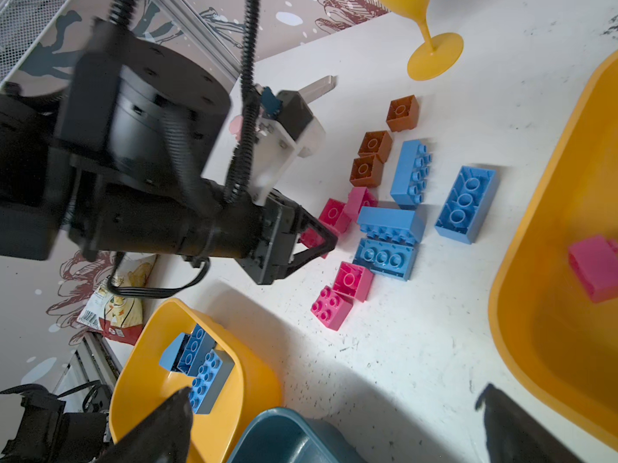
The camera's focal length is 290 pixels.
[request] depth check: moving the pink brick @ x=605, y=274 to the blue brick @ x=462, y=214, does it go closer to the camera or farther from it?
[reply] farther
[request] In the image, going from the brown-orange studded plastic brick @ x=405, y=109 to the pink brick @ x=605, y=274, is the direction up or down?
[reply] down
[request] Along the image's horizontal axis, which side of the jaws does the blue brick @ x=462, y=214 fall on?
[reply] right
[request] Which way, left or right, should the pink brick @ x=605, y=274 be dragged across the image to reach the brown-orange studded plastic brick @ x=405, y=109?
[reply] left
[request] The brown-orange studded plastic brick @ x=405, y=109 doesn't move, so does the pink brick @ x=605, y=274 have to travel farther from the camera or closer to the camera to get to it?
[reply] farther
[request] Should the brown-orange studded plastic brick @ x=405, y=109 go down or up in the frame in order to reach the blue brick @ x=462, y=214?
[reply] down
